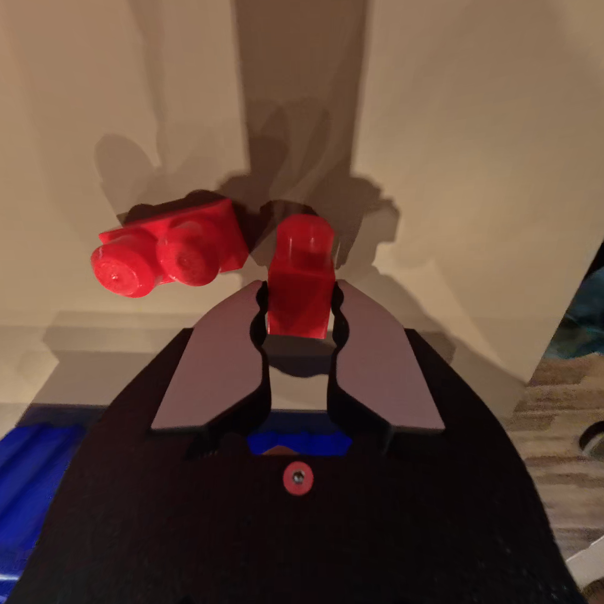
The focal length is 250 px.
What distance separates pixel column 280, row 175 from the camera, in cm?
12.2 centimeters.
Can you measure the two-stud red block located at column 170, row 251 to the one-stud red block located at column 299, row 287, in cm?
5.7 centimeters.
please estimate depth for pixel column 323, row 143
[cm]
11.5 centimeters.
Not the pixel distance, the real one: how far is pixel column 323, row 143 from pixel column 562, row 363, in cm?
177.6 centimeters.
Estimate the real-world distance between pixel column 330, row 215 and pixel column 280, row 175. [cm]
3.1 centimeters.
Estimate the camera's range to the two-stud red block located at column 170, row 251. [cm]
10.4 centimeters.
